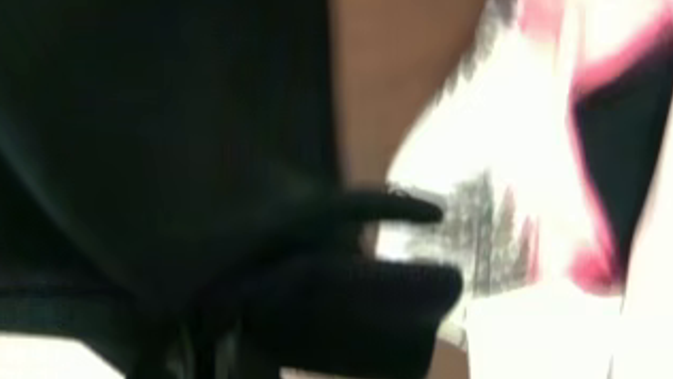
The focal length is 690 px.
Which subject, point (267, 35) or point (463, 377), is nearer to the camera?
point (267, 35)

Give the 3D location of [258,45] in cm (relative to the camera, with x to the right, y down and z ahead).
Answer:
(-3.4, -6.2, 29.6)

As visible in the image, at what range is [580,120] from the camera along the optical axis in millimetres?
282

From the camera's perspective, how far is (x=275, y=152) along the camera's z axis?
1.000ft

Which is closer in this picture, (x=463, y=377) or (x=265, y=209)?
(x=265, y=209)

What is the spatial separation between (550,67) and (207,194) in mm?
147

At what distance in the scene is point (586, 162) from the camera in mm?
289

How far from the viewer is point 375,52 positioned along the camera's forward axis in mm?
303

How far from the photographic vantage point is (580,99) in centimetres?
27.9

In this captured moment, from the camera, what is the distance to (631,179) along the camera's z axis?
0.29 metres

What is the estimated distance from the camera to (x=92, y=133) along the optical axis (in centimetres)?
28.9

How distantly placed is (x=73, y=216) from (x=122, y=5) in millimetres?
96

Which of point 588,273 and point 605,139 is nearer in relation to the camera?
point 605,139

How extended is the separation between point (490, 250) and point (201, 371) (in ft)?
0.79

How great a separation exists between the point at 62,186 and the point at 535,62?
0.662 ft

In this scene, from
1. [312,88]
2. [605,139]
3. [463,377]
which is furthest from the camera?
[463,377]

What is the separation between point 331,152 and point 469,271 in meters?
0.08

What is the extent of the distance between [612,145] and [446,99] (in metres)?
0.06

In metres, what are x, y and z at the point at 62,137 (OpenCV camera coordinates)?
(-0.119, -0.022, 0.287)

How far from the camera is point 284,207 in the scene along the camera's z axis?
30.8cm

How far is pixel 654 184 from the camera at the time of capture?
280 millimetres

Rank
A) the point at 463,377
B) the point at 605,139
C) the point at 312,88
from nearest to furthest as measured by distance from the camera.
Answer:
the point at 605,139, the point at 312,88, the point at 463,377

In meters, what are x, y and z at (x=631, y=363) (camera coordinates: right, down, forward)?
(0.111, 0.066, 0.301)
